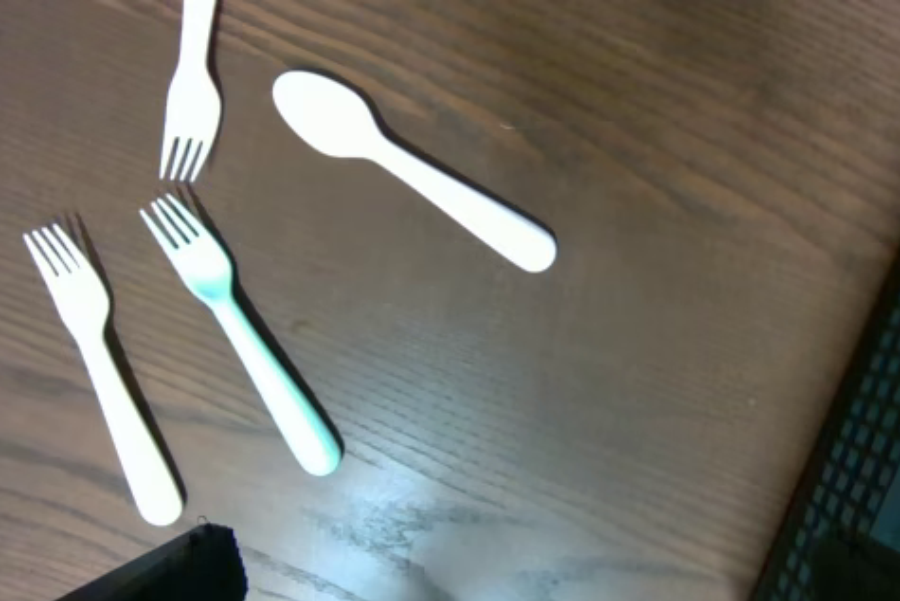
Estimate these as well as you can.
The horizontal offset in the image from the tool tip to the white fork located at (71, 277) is 23.0 centimeters to the left.
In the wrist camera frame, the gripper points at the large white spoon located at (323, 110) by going up.
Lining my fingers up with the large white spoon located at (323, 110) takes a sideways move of 9.8 centimeters to the left.
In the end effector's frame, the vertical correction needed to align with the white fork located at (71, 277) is 3.6 centimeters down.
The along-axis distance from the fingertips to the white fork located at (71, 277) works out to 22.4 centimeters.
